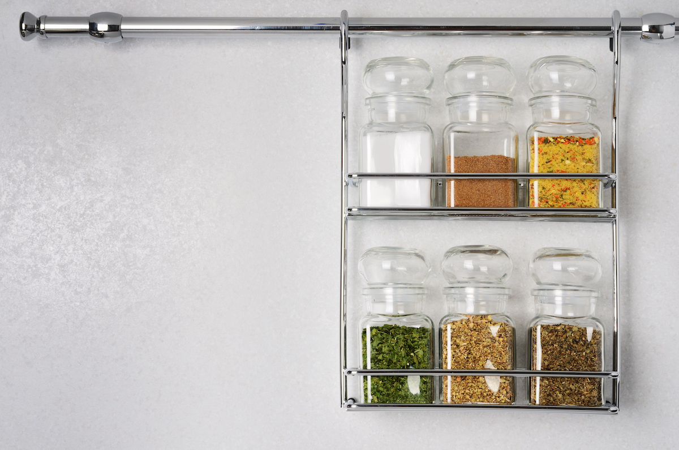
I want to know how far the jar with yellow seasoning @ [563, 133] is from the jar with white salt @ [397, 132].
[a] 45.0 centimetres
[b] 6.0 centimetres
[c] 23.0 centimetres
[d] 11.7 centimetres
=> d
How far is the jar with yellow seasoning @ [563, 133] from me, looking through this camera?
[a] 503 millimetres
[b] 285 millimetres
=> a
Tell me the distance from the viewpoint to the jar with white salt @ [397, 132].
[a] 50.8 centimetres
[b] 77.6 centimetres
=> a
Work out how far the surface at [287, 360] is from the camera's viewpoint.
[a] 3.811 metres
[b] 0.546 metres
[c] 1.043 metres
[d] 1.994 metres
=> b
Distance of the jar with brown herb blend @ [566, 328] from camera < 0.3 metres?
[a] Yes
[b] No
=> b
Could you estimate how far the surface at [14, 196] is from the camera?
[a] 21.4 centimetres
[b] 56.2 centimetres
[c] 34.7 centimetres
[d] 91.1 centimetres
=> b
